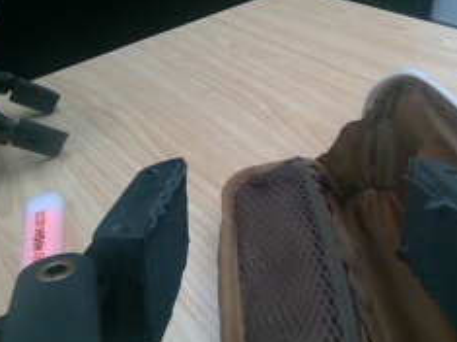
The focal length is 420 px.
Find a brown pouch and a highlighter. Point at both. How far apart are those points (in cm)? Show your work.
Brown pouch: at (337, 327), depth ≈ 16.0 cm
Highlighter: at (43, 208), depth ≈ 29.4 cm
Offset in the image plane ≈ 18.3 cm
Depth offset = 29.4 - 16.0 = 13.4 cm
Distance = √(offset in the image plane² + depth offset²) = √(18.3² + 13.4²) = 22.7 cm
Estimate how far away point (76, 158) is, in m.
0.362
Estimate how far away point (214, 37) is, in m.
0.540
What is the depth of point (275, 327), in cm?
17.2
